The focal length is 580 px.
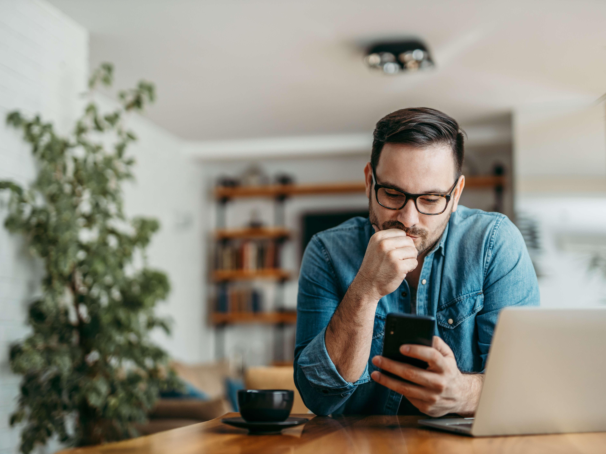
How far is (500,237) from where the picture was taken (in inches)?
53.9

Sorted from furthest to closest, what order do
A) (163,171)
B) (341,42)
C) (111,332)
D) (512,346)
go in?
(163,171) > (341,42) > (111,332) > (512,346)

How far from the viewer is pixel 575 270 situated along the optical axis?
4.33 meters

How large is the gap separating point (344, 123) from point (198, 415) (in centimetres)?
287

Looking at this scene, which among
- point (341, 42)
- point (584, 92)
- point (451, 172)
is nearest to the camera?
point (451, 172)

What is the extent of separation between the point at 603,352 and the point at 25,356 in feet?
7.33

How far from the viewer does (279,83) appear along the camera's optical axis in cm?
408

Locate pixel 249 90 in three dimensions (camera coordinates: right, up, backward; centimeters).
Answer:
(-38, 98, -421)

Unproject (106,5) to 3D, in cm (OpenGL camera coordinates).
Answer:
(-98, 110, -293)

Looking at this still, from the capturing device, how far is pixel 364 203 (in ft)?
19.1

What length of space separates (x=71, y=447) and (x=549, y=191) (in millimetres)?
3670

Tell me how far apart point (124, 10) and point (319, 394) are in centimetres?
246

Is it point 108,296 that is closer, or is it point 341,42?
point 108,296

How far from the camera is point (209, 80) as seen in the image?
3984 millimetres

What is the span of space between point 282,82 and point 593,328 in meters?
3.45

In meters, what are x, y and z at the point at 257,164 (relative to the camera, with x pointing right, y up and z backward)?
(-0.47, 0.65, -6.10)

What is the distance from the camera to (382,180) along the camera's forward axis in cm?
131

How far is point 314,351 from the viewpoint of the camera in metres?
1.22

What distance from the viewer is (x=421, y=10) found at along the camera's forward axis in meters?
2.99

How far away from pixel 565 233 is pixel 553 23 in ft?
5.99

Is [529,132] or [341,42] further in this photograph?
[529,132]

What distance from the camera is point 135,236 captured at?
2912 millimetres

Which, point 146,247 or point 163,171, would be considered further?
point 163,171
